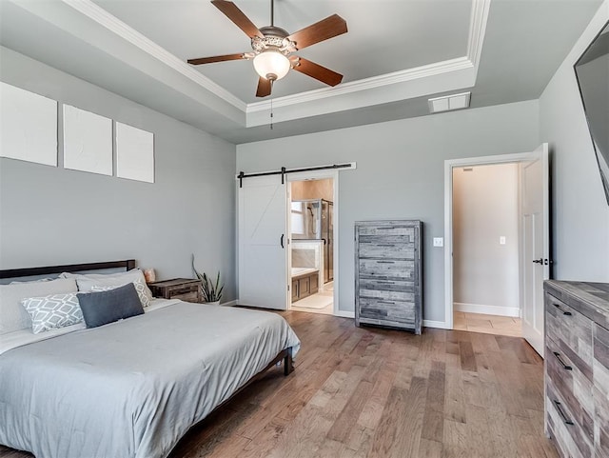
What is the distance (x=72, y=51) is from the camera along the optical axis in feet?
8.54

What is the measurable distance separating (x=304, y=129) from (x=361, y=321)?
2.77 metres

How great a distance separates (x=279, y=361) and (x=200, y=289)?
5.82 feet

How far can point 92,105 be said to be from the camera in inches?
125

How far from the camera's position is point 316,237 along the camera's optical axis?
7.42 metres

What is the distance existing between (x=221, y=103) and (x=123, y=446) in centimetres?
365

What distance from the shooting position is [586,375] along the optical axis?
1.33m

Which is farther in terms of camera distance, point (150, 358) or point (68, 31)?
point (68, 31)

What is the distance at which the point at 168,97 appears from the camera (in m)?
3.50

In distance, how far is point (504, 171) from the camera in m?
4.52

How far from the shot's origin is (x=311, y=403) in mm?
2285

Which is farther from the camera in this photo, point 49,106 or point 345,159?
point 345,159

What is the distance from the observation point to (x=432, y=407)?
2.22 m

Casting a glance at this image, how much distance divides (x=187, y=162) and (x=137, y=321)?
2568 millimetres

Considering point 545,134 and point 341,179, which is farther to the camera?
point 341,179

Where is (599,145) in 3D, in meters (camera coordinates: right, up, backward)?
(1.74, 0.50, -1.88)

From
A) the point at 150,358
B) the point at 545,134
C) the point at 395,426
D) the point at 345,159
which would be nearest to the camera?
the point at 150,358

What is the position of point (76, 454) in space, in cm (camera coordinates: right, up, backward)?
(-106, -105, -148)

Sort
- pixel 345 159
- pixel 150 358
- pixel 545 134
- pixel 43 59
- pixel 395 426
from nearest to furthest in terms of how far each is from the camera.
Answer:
1. pixel 150 358
2. pixel 395 426
3. pixel 43 59
4. pixel 545 134
5. pixel 345 159

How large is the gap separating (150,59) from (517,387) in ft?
14.0

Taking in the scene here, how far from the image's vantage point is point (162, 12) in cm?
256

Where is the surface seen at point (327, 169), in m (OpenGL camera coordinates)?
(0.34, 0.88, -4.68)

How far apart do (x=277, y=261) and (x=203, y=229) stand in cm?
124
